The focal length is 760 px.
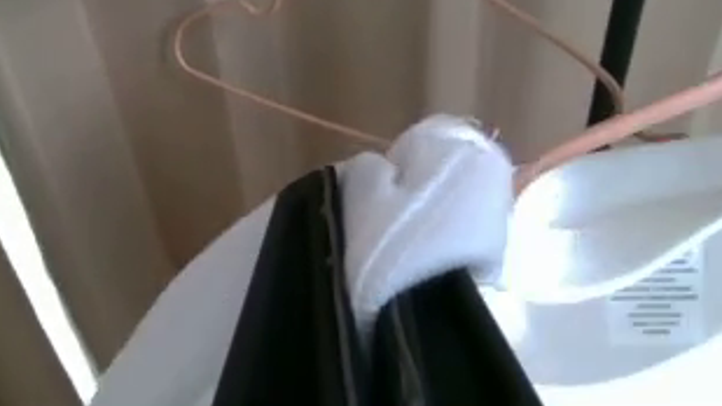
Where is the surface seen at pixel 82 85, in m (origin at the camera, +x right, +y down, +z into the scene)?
(-0.220, -0.093, 0.585)

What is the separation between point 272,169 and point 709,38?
481mm

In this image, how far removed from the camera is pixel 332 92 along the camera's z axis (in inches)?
27.53

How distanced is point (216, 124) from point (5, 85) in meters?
0.182

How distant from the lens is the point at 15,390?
747 mm

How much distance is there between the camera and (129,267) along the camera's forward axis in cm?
72.3

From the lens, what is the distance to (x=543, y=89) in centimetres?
78.3

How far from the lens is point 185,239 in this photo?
2.404 feet

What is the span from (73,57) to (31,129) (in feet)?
0.237

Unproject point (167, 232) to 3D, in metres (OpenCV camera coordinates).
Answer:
(-0.189, 0.028, 0.721)

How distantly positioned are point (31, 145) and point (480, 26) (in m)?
0.409

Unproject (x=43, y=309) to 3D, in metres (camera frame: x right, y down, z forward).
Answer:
(-0.307, 0.102, 0.705)

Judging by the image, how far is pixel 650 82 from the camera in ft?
2.828

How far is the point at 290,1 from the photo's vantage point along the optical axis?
0.619m

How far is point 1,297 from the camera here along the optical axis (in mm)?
673

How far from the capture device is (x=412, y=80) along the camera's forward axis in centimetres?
72.7
